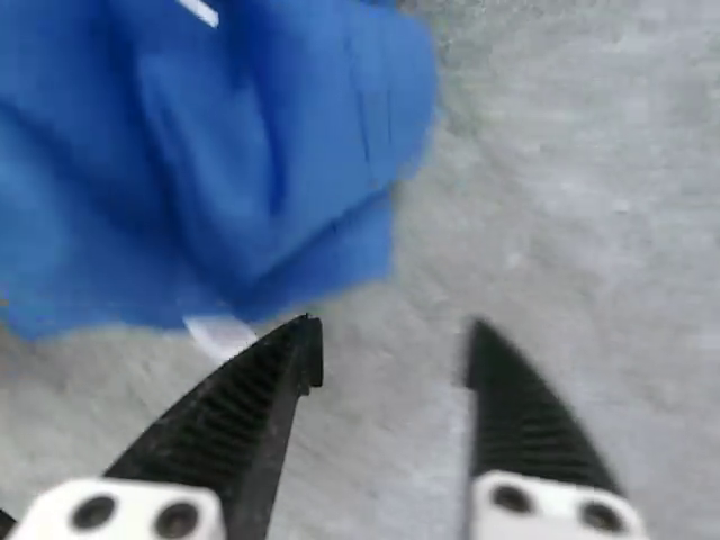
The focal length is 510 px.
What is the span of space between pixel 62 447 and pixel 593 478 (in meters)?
0.213

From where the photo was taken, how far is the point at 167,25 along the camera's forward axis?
0.459ft

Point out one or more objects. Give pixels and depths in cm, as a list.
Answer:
- blue shirt (203,158): 15.3 cm

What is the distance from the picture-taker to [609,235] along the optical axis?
0.166 metres

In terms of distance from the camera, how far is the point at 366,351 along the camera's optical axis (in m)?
0.187

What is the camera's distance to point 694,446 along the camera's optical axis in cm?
20.2

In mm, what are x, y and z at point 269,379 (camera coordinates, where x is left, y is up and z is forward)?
(18, -25, 108)

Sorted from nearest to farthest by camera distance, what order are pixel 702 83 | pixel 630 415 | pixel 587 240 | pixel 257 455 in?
pixel 257 455, pixel 702 83, pixel 587 240, pixel 630 415

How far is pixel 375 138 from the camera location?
0.153 m

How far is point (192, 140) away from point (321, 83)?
41 mm

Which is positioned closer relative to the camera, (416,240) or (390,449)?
(416,240)

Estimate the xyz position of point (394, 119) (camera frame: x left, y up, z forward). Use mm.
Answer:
(-12, 42, 151)

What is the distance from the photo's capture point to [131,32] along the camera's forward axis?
0.455 feet

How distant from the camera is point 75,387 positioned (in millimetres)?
200

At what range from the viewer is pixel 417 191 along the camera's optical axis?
160 mm

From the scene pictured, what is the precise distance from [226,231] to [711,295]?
0.164 metres

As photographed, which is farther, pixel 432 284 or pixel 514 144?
pixel 432 284
